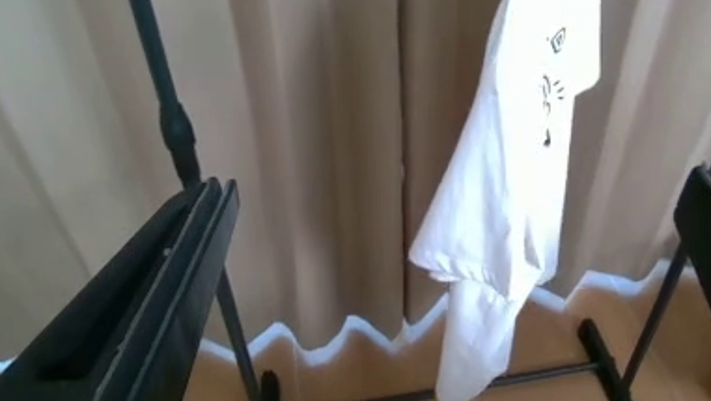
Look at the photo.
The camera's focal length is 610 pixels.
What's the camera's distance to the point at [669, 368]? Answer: 135.1 cm, roughly.
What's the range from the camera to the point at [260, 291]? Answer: The point at [260, 291] sits about 139.3 cm away.
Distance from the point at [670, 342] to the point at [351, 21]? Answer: Looks like 108.3 cm.
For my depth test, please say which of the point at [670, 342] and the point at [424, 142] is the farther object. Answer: the point at [670, 342]
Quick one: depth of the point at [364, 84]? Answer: Around 103.7 cm.
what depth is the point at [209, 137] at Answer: Looks like 110.7 cm.
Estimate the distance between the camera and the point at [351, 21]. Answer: About 97.3 cm.
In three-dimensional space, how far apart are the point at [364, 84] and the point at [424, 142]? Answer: roughly 16.0 cm
